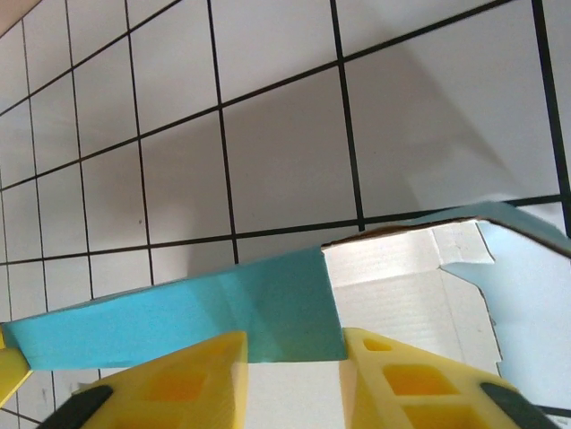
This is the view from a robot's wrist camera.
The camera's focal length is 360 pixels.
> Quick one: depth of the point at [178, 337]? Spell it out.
Ten centimetres.
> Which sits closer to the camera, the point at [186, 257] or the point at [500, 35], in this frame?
The point at [500, 35].
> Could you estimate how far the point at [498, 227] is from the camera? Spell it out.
Seventeen centimetres.
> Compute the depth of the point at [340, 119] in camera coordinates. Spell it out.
Twenty-two centimetres.
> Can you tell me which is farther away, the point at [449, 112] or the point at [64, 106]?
The point at [64, 106].
